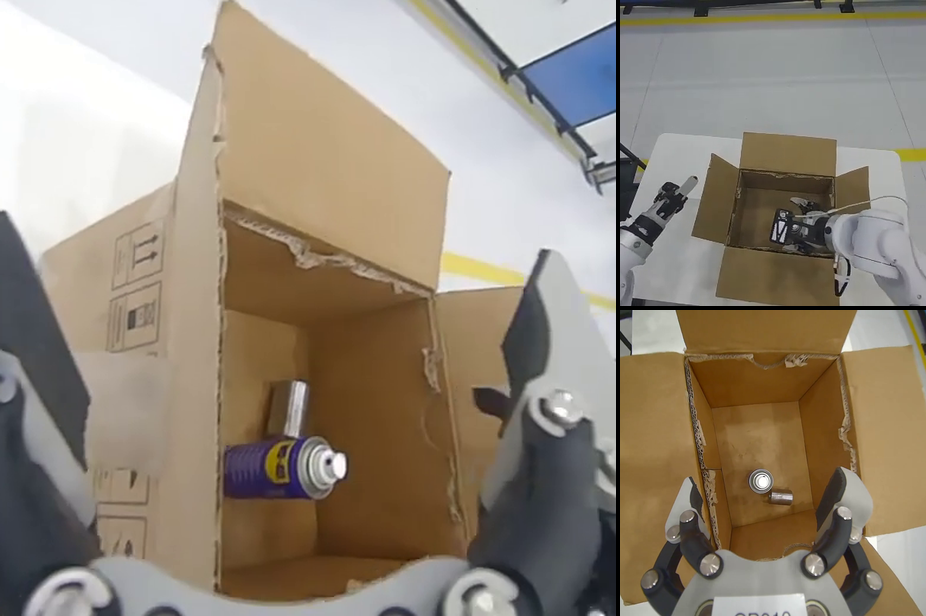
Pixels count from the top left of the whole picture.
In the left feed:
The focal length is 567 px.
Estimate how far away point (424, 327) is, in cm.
50.9
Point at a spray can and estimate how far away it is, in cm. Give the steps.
Position in the image: (273, 469)
Edge pixels: (285, 438), (285, 498)
Size in the image = 498 − 438 = 60 px
Physical size ≈ 4.6 cm
Distance from the camera = focal length × physical size ÷ size in the image = 567 × 4.6 ÷ 60 = 43.5 cm
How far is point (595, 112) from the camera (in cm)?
460.8
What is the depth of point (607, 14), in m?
3.43
